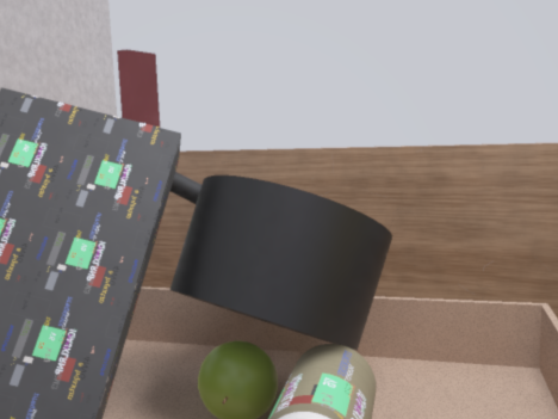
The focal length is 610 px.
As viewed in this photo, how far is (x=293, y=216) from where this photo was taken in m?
0.526

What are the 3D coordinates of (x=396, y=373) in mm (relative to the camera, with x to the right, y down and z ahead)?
(129, 181, 681)

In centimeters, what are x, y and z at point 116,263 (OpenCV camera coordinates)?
(-14.4, 4.7, 52.7)

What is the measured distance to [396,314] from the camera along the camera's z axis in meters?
0.714

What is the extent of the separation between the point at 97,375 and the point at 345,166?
2.017 feet

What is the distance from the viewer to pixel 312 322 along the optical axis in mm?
521

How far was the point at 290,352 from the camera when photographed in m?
0.745

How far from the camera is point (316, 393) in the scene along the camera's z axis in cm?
46.0

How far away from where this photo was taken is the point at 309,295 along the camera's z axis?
52.1cm

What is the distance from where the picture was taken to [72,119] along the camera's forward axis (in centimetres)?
58.0

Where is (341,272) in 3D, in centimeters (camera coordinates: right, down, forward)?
(5.4, 5.5, 53.5)

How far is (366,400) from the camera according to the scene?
0.498 m

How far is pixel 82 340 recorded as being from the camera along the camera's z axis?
19.38 inches
